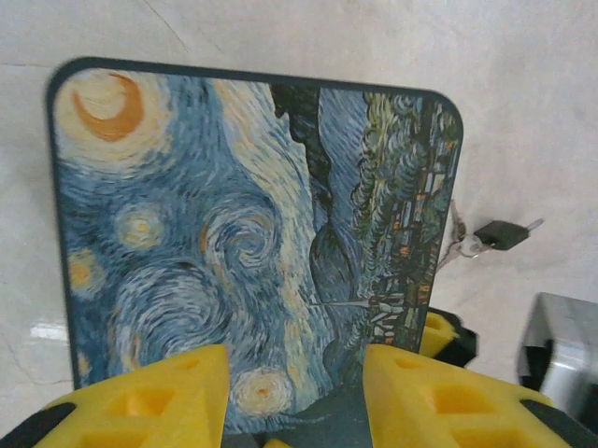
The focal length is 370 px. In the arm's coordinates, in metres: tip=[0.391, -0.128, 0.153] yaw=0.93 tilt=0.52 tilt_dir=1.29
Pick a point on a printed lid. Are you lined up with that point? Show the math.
Printed lid: pixel (244, 243)
Going straight down, the gripper lands at: (242, 300)
Offset right in the picture ≈ 0.001 m
Offset up in the picture ≈ 0.020 m
Picture right, in the arm's axes = (cos(yaw), sin(yaw)) = (cos(0.93), sin(0.93)) = (0.598, 0.802)
Picture up, in the arm's axes = (-sin(yaw), cos(yaw)) = (-0.802, 0.598)
Move = offset right * picture right + offset up * picture up = 0.001 * (0.598, 0.802) + 0.020 * (-0.802, 0.598) = (-0.015, 0.013) m
New position = tip + move = (0.391, -0.128) + (-0.015, 0.013) = (0.376, -0.115) m
Distance to move = sqrt((-0.015)^2 + 0.013^2) = 0.01985 m
Lined up (within 0.02 m)? 0.01985 < 0.02, so yes
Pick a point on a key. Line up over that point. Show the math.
Key: pixel (500, 234)
Going straight down, the gripper lands at: (242, 300)
Offset right in the picture ≈ 0.247 m
Offset up in the picture ≈ -0.034 m, ignoring height (the point only appears above the landing spot because of the viewpoint)
Picture right, in the arm's axes = (cos(yaw), sin(yaw)) = (cos(0.93), sin(0.93)) = (0.598, 0.802)
Picture up, in the arm's axes = (-sin(yaw), cos(yaw)) = (-0.802, 0.598)
Move = offset right * picture right + offset up * picture up = 0.247 * (0.598, 0.802) + (-0.034) * (-0.802, 0.598) = (0.175, 0.178) m
New position = tip + move = (0.391, -0.128) + (0.175, 0.178) = (0.566, 0.050) m
Distance to move = sqrt(0.175^2 + 0.178^2) = 0.250 m
Already lined up (within 0.02 m)? 0.250 >= 0.02, so no
